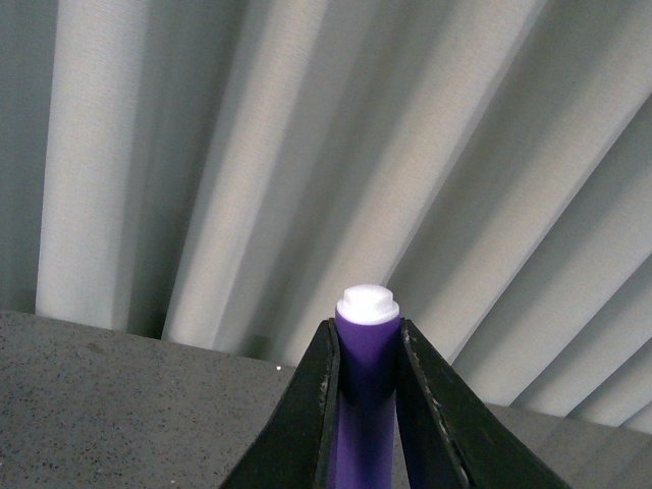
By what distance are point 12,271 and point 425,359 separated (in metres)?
0.446

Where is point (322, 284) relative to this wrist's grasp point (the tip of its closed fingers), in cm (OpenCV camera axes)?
(-1.3, 1.3, 31.8)

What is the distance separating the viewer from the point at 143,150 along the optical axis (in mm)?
314

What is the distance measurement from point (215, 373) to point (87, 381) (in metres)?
0.110

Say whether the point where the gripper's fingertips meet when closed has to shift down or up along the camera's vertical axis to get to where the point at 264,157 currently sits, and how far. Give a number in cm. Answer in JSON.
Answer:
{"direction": "up", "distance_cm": 9.7}

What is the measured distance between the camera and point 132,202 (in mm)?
336

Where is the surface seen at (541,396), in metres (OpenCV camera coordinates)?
(0.294, 0.199, 0.550)

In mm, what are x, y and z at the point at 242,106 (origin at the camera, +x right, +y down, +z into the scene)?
(-65, -114, 319)

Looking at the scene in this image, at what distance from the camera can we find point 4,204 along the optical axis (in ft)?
1.158

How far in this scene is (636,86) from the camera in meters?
0.327

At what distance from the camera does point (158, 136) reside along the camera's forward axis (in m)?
0.331

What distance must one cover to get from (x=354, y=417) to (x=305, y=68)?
26.9 centimetres

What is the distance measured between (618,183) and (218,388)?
438 millimetres

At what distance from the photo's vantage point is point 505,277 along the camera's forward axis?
16.01 inches

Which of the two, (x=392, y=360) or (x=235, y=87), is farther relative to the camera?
(x=235, y=87)

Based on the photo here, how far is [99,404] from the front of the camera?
1.055ft

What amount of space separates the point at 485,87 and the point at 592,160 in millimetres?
128

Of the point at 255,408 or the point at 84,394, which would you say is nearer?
the point at 84,394

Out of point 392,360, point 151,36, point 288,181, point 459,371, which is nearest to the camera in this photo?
point 392,360

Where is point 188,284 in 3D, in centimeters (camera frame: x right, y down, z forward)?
(-13.3, 3.3, 39.6)

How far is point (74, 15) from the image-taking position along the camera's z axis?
0.867 feet

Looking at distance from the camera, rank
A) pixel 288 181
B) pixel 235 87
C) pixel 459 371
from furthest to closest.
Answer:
pixel 459 371, pixel 288 181, pixel 235 87

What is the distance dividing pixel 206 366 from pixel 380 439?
0.338 m

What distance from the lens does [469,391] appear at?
74 mm

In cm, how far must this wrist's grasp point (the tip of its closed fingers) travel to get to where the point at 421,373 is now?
2.6

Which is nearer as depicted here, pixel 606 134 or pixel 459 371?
pixel 606 134

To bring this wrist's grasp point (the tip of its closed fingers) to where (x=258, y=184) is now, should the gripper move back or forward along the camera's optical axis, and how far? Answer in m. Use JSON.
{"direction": "forward", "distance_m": 0.237}
